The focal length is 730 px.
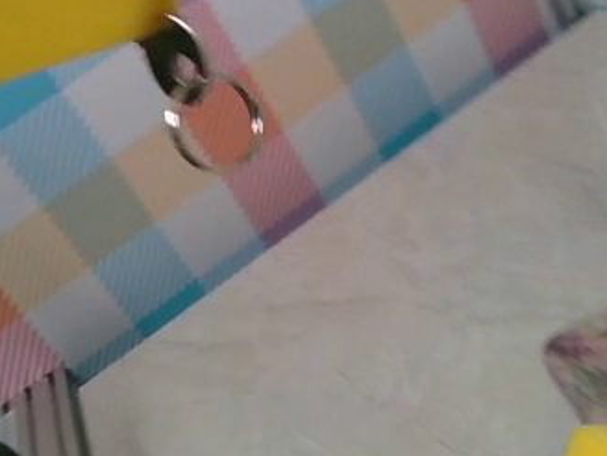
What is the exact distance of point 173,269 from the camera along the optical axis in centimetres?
81.1

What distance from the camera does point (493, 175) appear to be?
682 millimetres

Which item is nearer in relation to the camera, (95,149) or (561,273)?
(561,273)

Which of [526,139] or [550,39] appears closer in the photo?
[526,139]

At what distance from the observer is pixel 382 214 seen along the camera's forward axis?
72.2 cm

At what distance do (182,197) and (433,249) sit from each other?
0.955 ft

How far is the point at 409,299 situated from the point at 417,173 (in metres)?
0.19

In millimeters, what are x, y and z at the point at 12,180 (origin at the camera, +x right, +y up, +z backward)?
(-295, 47, -709)

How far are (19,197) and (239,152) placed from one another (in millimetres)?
240

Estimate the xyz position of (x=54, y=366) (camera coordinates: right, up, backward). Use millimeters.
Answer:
(-276, -154, -791)

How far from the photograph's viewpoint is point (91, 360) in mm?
806

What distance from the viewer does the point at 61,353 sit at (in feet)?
2.59

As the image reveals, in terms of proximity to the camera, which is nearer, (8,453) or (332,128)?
(8,453)

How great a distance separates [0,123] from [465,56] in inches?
21.09

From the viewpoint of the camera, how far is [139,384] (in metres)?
0.69

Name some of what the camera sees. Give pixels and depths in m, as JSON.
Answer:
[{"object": "key", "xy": [174, 52], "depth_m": 0.105}]

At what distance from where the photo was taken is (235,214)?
822mm

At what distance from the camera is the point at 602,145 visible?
0.64m
